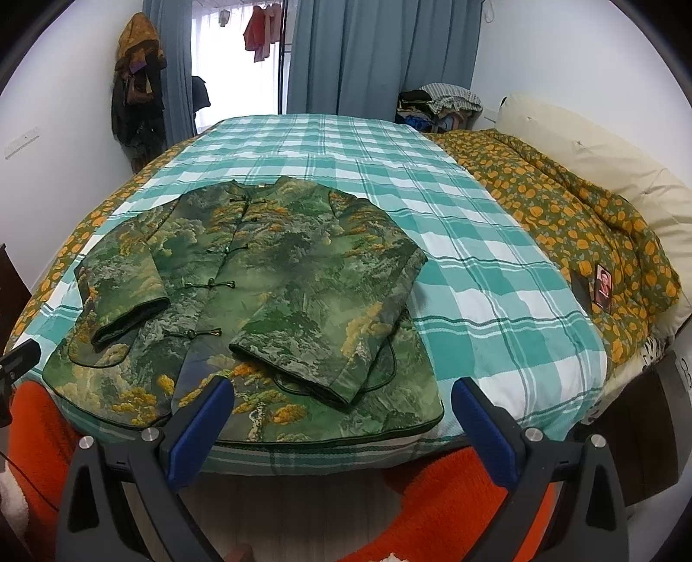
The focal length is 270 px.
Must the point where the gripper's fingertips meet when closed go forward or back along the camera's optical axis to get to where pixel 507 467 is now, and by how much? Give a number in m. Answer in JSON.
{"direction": "back", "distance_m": 0.069}

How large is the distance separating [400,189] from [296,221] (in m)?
0.39

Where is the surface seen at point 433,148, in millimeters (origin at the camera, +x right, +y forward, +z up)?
(465, 1137, 767)

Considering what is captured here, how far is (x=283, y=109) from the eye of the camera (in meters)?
2.09

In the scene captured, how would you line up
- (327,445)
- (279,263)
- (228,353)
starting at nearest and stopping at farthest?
(327,445) → (228,353) → (279,263)

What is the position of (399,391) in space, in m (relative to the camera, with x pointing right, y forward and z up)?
(0.061, 0.264, -0.097)

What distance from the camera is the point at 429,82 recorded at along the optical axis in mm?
1818

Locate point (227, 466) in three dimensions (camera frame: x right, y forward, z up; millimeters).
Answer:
(-131, 238, -192)

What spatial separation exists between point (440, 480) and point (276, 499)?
0.55m

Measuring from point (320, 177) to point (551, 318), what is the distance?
0.69 metres

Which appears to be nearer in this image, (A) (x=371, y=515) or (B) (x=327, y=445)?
(B) (x=327, y=445)

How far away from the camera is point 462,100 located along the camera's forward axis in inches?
66.48

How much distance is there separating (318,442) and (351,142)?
45.85 inches

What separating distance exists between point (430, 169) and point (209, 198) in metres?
0.79

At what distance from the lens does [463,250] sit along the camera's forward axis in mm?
527

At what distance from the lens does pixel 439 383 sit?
0.30 m

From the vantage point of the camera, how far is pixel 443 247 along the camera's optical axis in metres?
0.53

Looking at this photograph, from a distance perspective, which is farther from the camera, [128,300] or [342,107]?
[342,107]

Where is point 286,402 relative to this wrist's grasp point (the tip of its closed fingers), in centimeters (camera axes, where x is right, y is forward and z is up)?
(-5.7, 12.0, -6.8)

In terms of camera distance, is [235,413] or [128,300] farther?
[128,300]

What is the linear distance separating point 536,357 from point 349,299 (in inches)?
12.55

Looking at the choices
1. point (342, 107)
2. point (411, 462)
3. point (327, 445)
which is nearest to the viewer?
point (327, 445)

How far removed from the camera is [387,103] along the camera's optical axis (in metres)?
1.86

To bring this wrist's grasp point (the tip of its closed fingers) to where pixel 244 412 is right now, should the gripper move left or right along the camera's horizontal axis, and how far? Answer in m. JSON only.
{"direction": "left", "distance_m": 0.096}

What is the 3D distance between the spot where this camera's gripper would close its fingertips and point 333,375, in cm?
12.8

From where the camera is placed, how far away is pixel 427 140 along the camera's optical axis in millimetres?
1248

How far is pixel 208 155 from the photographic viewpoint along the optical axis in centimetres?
83.7
